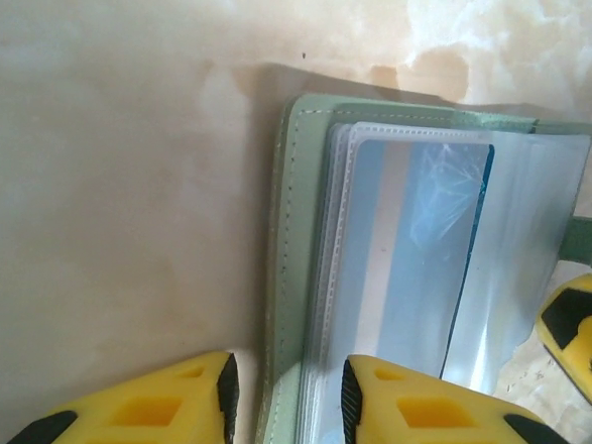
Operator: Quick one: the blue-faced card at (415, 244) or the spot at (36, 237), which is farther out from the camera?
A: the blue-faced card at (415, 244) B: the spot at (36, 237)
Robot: A
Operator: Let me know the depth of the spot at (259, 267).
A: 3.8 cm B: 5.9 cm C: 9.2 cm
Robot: C
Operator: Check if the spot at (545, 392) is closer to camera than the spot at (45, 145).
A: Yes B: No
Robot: B
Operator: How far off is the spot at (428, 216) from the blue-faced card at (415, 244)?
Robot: 0.9 cm
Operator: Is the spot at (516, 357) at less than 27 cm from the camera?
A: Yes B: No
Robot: A
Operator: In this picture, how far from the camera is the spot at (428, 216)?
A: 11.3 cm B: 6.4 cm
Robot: A
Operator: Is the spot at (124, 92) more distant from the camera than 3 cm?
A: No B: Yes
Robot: B
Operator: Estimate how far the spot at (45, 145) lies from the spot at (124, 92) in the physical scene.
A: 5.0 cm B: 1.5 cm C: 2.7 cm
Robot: B
